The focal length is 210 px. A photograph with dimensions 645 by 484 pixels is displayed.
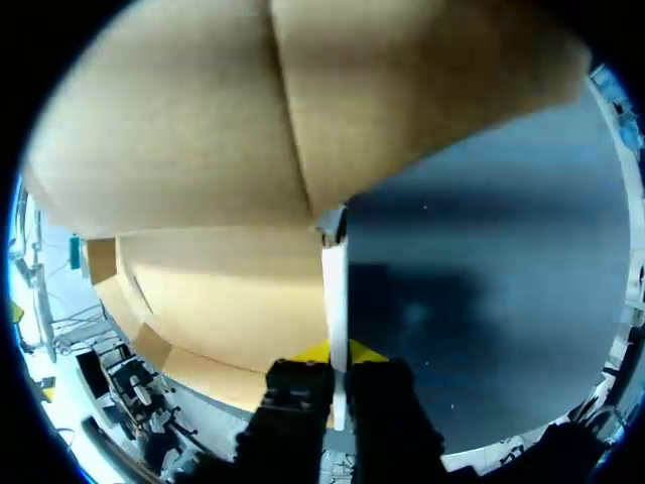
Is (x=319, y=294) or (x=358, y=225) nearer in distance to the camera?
(x=319, y=294)

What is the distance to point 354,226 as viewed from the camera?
15.0cm

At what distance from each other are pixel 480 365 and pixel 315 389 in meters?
0.158

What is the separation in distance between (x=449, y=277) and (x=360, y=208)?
0.083 m

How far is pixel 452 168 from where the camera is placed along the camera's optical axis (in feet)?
0.433

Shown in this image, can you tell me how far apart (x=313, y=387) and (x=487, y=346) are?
6.07 inches

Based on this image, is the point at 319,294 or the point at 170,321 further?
the point at 170,321

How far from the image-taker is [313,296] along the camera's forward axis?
10.6 cm

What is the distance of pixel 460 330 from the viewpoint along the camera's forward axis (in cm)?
13.9

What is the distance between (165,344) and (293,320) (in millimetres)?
180

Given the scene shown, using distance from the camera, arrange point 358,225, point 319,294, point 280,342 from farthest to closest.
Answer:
point 358,225, point 280,342, point 319,294

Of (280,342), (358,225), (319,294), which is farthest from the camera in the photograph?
(358,225)

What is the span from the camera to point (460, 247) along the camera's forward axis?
0.136 meters

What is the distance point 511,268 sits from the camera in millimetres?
126

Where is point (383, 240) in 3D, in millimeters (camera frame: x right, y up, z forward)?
(33, 13, 147)

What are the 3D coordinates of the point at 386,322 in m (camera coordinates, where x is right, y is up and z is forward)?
(0.037, -0.047, 0.151)

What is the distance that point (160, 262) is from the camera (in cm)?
10.9

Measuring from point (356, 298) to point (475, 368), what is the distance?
0.126 meters

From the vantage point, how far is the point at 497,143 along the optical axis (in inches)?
4.71

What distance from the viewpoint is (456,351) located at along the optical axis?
141 mm

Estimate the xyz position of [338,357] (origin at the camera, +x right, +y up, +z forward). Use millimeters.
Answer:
(0, -41, 81)

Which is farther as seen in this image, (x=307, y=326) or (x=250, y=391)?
(x=250, y=391)
